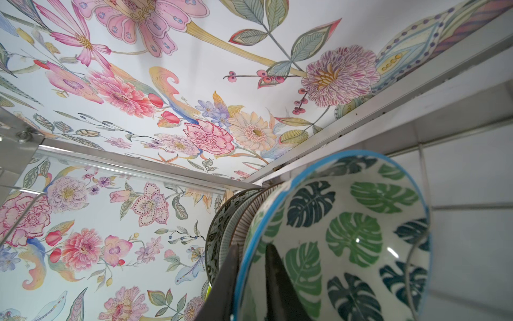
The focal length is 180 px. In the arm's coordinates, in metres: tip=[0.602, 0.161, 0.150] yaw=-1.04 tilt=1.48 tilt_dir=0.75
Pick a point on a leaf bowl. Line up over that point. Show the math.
Leaf bowl: pixel (342, 220)
Going straight down, the gripper lands at: (391, 281)
Offset right in the image ≈ 0.007 m, after correcting for the viewing angle (in raw pixels, the point is left of the landing spot)
Offset up in the image ≈ 0.033 m
Image right, in the arm's axes = (cos(yaw), sin(yaw)) = (cos(-1.04), sin(-1.04)) = (0.506, -0.862)
Image up, in the arm's axes = (-sin(yaw), cos(yaw)) = (0.862, 0.506)
Move = offset right × image right + offset up × image up = 0.007 × (0.506, -0.862) + 0.033 × (0.862, 0.506) = (0.032, 0.011) m
Target = tip + move = (0.602, 0.161) + (0.032, 0.011) = (0.634, 0.172) m
Distance to move = √(0.032² + 0.011²) = 0.034 m
Lined up before the move (within 0.02 m)? 0.034 ≥ 0.02, so no
